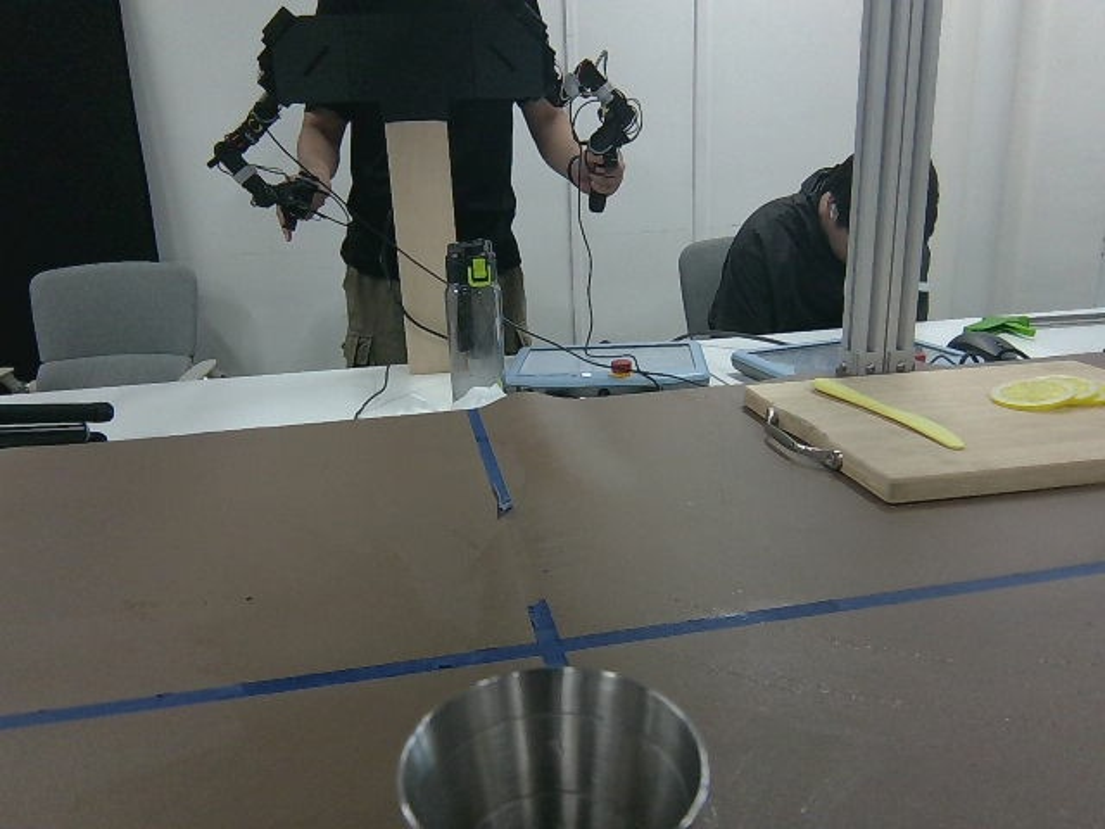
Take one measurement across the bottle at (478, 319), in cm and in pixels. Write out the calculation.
Actual span ≈ 6.5 cm
Edge pixels: (448, 321), (501, 318)
Apparent span = √((501 - 448)² + (321 - 318)²) = 53 px
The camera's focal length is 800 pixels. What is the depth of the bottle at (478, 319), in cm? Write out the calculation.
Distance = focal length · actual span / apparent span = 800 · 6.5 / 53 = 98.1 cm
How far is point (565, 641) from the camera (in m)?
0.366
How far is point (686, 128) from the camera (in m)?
2.615
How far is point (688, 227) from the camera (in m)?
2.711
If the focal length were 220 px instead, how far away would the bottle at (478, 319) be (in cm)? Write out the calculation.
Distance = focal length · actual span / apparent span = 220 · 6.5 / 53 = 27.0 cm
